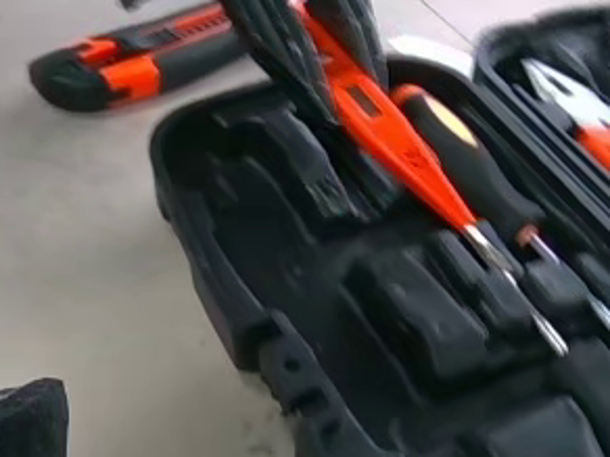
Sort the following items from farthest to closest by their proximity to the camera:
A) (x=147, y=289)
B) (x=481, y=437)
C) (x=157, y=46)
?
1. (x=157, y=46)
2. (x=147, y=289)
3. (x=481, y=437)

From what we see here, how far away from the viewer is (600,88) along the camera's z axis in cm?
37.7

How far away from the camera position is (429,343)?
0.26 meters

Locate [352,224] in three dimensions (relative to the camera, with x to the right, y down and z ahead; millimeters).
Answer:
(16, -1, 299)

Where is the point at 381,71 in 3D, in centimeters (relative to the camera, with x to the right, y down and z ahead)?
(2.8, -5.7, 31.7)

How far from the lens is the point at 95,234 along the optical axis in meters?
0.30

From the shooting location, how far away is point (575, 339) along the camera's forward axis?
0.28 m

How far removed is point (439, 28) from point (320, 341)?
216 millimetres

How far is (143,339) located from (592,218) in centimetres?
16.4

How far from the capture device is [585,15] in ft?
1.27

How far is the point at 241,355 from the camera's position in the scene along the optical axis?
0.832 ft

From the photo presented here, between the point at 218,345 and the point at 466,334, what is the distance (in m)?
0.08

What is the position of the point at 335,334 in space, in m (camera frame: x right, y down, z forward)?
(0.010, 0.035, 0.270)

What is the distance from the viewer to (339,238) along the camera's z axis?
0.982 feet

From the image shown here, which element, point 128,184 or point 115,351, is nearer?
point 115,351

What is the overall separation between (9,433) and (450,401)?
19.6 centimetres

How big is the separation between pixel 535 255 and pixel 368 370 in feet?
0.27

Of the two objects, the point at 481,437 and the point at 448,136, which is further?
the point at 448,136

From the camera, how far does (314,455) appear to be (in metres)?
0.23

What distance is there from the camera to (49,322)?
0.28m

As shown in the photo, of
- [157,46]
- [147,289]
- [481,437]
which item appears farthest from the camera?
[157,46]

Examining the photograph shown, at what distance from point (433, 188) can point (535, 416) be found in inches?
3.61

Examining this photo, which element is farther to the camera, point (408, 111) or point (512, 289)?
point (408, 111)
